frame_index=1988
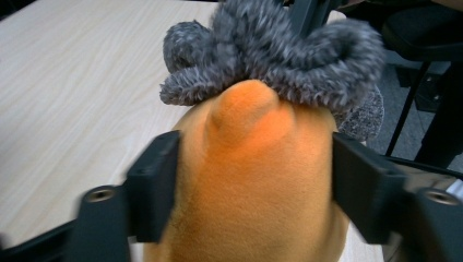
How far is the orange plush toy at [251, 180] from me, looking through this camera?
about 0.078 m

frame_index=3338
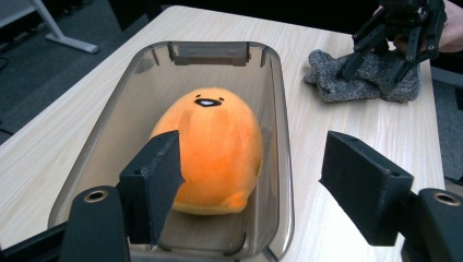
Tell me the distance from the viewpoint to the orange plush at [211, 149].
about 0.219 m

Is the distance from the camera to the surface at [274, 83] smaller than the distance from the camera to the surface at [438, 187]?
yes

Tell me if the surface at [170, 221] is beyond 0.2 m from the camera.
yes

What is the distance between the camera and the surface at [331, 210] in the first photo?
about 0.086 m

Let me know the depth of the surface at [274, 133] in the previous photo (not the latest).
about 0.080 m

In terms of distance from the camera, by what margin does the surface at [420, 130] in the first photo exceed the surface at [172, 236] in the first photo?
about 0.969 m

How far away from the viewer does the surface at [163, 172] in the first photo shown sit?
about 0.075 m

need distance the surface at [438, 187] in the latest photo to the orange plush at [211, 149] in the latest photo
about 0.290 m

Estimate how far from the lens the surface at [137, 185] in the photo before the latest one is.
about 0.067 m

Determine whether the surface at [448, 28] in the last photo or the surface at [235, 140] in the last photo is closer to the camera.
the surface at [235, 140] in the last photo

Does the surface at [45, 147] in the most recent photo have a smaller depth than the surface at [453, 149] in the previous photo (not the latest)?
yes

